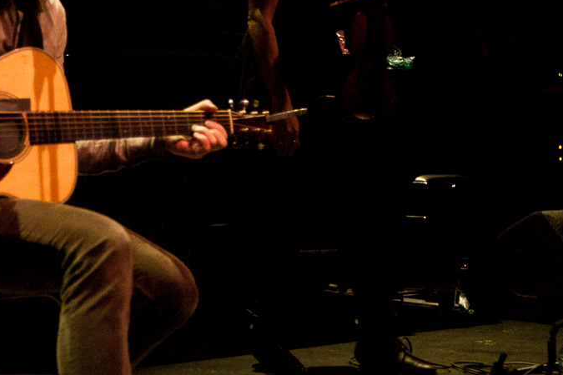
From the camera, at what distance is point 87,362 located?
6.50 ft

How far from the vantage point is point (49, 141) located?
2.34 meters

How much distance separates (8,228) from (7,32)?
22.7 inches

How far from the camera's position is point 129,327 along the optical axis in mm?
2373

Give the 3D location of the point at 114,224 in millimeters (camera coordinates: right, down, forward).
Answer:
(-374, 83, 2132)

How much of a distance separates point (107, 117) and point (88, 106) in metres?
2.63

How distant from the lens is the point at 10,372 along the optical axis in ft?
13.5

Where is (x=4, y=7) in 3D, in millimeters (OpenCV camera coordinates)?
(-704, -457, 2408)

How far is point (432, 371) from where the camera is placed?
165 inches

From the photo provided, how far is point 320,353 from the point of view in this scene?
4.73 meters

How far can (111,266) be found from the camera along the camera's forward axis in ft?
6.74

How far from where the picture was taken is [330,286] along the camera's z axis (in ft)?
19.2

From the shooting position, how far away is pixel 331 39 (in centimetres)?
395

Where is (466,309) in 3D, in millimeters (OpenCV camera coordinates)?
(1099, 728, 5787)
